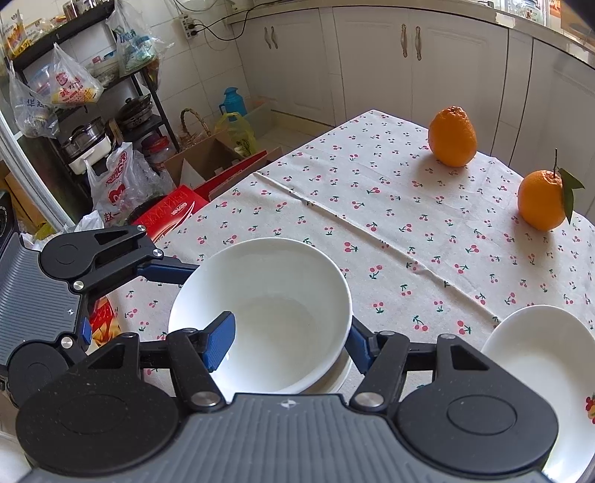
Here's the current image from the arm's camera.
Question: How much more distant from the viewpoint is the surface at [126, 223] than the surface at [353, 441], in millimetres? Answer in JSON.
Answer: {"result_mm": 909}

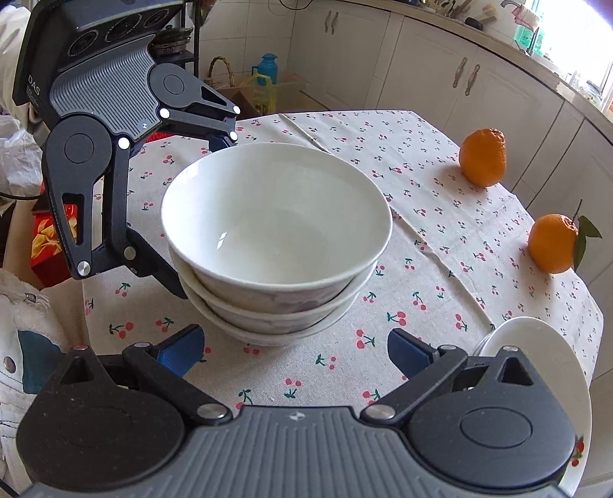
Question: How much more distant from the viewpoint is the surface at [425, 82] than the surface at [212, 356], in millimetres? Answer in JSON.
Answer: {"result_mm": 753}

